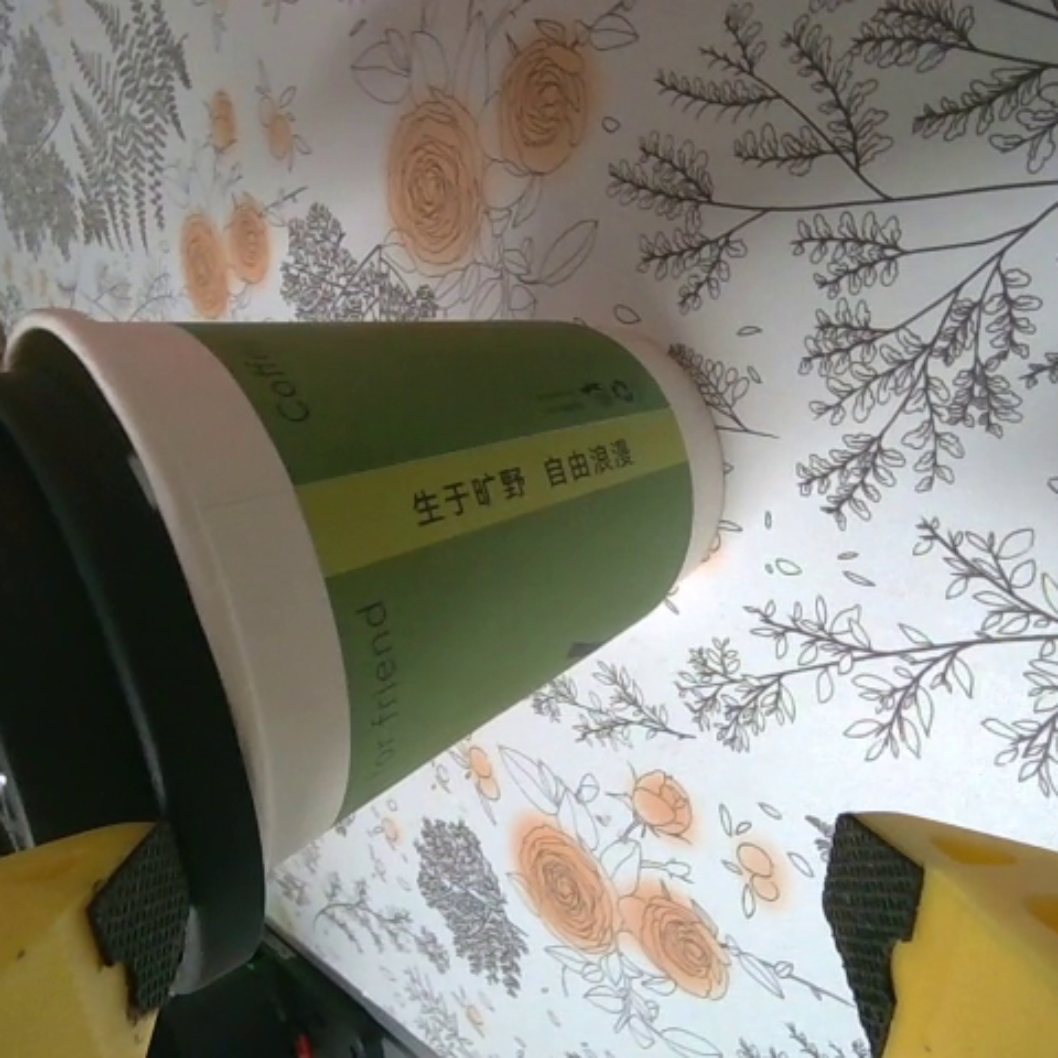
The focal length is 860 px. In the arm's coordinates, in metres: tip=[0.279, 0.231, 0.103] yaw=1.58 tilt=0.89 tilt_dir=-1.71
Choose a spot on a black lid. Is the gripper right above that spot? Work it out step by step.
Black lid: at (29, 541)
Spot straight below the gripper: (911, 620)
Gap right in the image: about -0.044 m
Gap up in the image: about 0.033 m
Image right, in the arm's axes = (cos(yaw), sin(yaw)) = (cos(1.58), sin(1.58)) = (-0.009, 1.000)
Image up, in the arm's axes = (-sin(yaw), cos(yaw)) = (-1.000, -0.009)
Move = gap right * image right + gap up * image up = -0.044 * (-0.009, 1.000) + 0.033 * (-1.000, -0.009) = (-0.033, -0.044) m
New position = tip + move = (0.279, 0.231) + (-0.033, -0.044) = (0.246, 0.187) m
Length of the move = sqrt((-0.033)^2 + (-0.044)^2) = 0.055 m
Lined up (within 0.02 m)? 0.055 >= 0.02, so no
